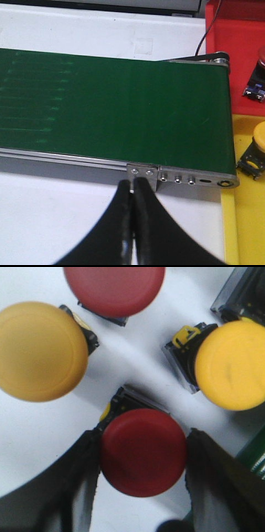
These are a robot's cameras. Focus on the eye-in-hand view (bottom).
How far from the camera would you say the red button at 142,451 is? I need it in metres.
0.120 m
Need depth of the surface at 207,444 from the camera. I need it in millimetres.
108 mm
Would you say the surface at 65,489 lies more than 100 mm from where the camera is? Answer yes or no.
no
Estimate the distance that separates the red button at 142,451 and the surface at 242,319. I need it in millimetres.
90 mm
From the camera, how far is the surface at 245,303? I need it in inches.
5.6 in
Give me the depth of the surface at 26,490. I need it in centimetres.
7.5 cm
